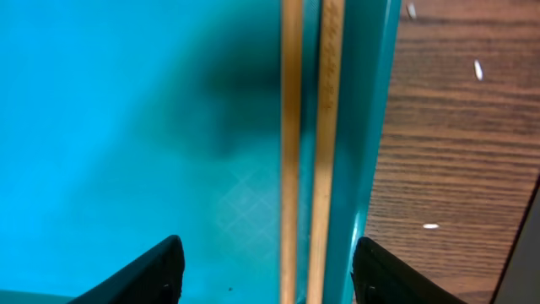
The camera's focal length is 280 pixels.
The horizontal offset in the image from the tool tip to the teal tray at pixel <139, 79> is 6 centimetres left.
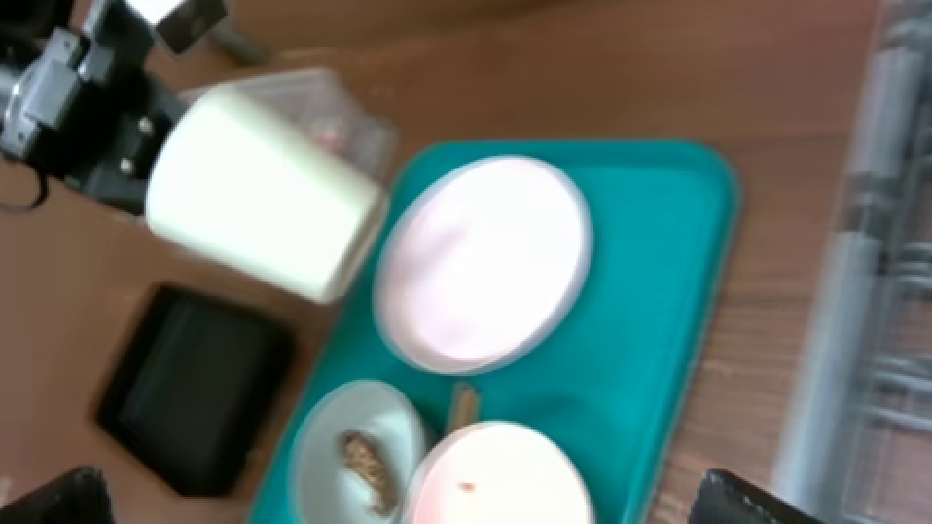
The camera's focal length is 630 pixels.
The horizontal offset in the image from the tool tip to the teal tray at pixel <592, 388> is 12 centimetres right.
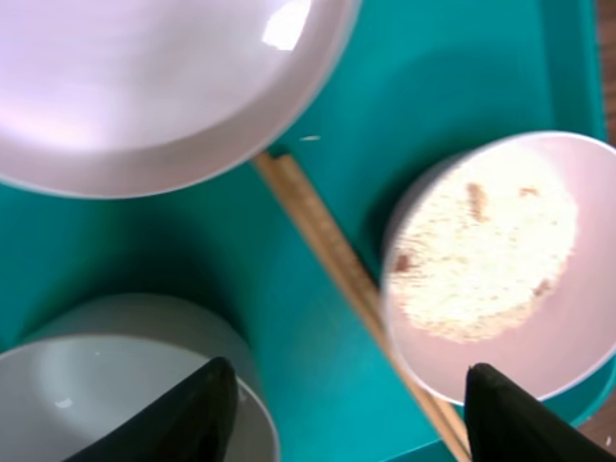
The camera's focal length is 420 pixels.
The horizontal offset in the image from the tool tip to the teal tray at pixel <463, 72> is 5 centimetres right.
